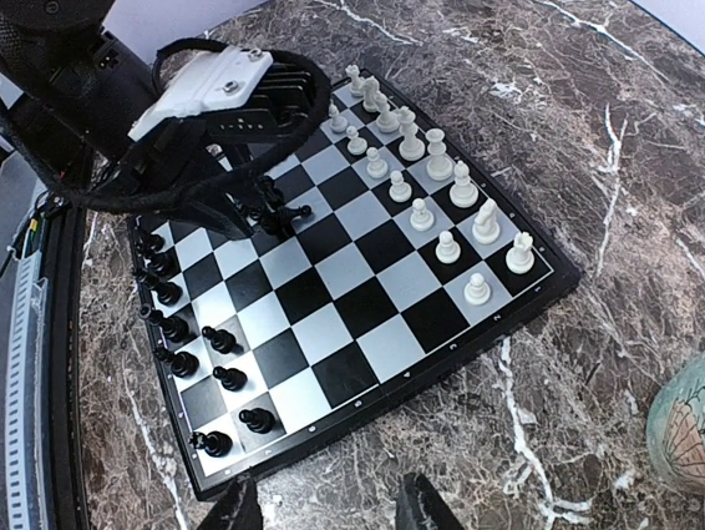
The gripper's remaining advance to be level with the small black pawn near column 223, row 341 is 17.4 centimeters.
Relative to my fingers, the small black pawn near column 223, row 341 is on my left.
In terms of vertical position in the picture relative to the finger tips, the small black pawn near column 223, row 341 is further up.
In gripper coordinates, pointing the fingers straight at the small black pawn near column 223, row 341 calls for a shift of 7.2 centimeters left and 7.5 centimeters down.
